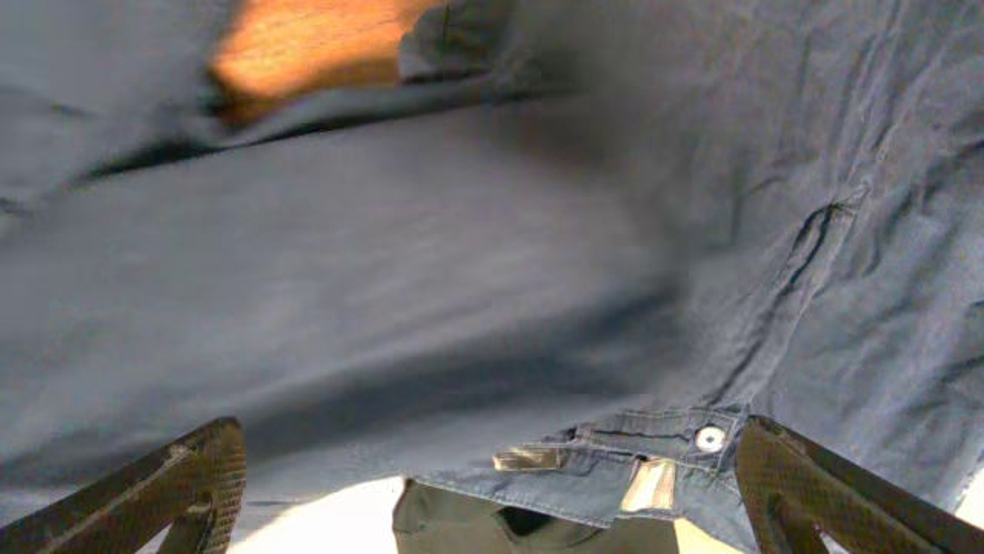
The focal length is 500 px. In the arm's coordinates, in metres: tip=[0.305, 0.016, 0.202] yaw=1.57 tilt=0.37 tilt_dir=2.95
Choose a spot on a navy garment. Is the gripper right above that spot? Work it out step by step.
Navy garment: pixel (449, 266)
Spot straight below the gripper: (464, 319)
Gap right in the image ≈ -0.008 m
Gap up in the image ≈ 0.028 m
Image right, in the arm's axes = (cos(yaw), sin(yaw)) = (cos(1.57), sin(1.57)) = (0.001, 1.000)
Image up, in the arm's axes = (-sin(yaw), cos(yaw)) = (-1.000, 0.001)
Move = gap right · image right + gap up · image up = -0.008 · (0.001, 1.000) + 0.028 · (-1.000, 0.001) = (-0.028, -0.008) m
Goal = tip + move = (0.305, 0.016) + (-0.028, -0.008) = (0.277, 0.008) m
Distance to move = √((-0.028)² + (-0.008)²) = 0.029 m
Lined up (within 0.02 m)? 0.029 ≥ 0.02, so no
